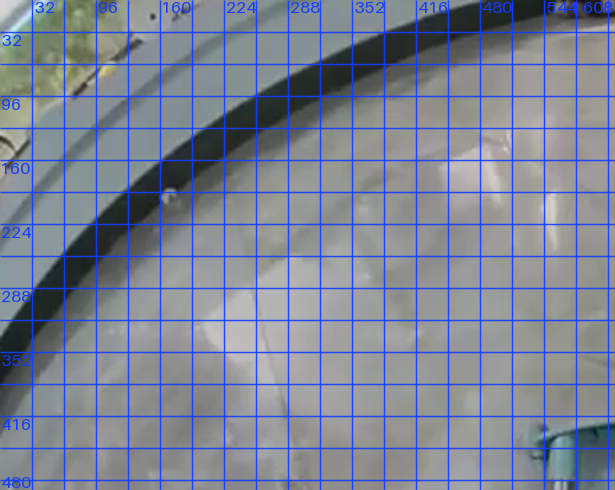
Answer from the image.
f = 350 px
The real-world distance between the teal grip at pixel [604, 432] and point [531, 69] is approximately 0.833 m.
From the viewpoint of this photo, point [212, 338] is 0.506 m away.
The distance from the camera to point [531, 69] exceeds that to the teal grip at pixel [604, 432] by 0.568 m.
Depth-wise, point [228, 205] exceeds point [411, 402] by 0.585 m.
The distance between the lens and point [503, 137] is 0.513 m.
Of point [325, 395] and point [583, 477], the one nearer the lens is point [583, 477].
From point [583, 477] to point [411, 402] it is 0.151 m.
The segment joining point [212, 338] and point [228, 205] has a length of 0.404 m.
